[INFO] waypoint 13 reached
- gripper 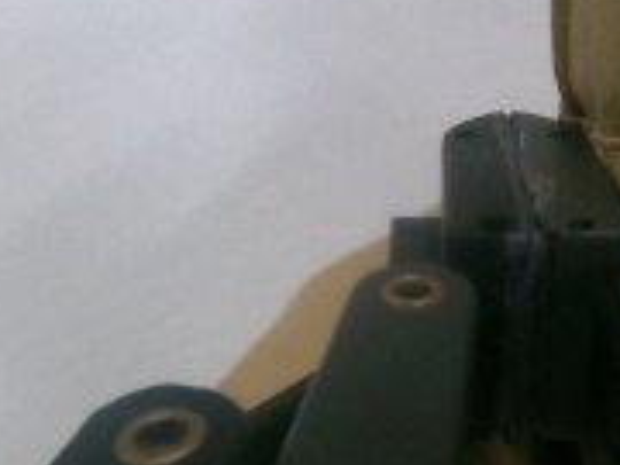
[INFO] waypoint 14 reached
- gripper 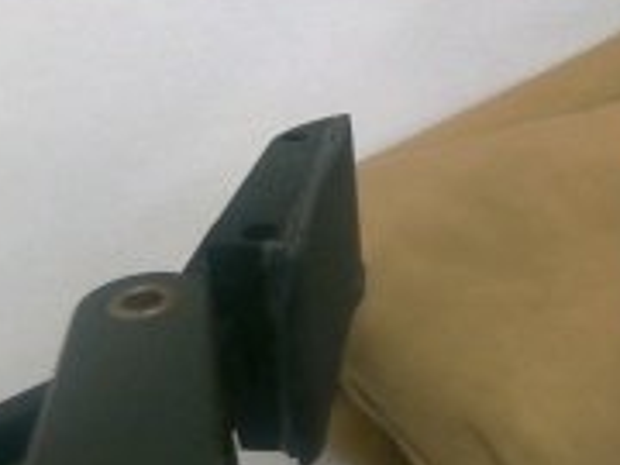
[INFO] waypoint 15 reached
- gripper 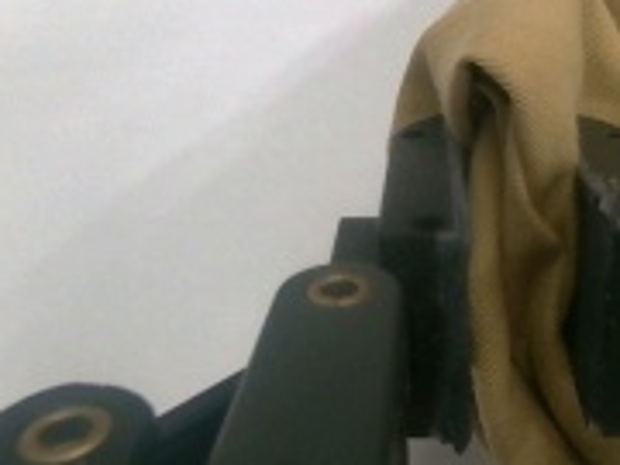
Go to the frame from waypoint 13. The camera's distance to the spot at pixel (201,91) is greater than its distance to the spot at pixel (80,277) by 24 mm.
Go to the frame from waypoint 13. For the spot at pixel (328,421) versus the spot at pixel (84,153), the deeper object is the spot at pixel (84,153).
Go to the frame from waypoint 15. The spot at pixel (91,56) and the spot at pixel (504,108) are 104 mm apart.
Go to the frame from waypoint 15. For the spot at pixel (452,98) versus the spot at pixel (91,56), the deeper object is the spot at pixel (91,56).
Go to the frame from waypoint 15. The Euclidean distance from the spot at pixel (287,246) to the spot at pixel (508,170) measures 65 mm.
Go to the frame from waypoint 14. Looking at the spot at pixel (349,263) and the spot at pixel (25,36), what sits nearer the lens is the spot at pixel (349,263).
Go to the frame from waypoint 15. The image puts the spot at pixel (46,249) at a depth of 147 mm.
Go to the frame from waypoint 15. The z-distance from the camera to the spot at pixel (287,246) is 150 mm.
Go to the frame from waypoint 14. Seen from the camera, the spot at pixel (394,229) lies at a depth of 156 mm.
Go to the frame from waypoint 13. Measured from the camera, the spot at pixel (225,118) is 171 mm away.
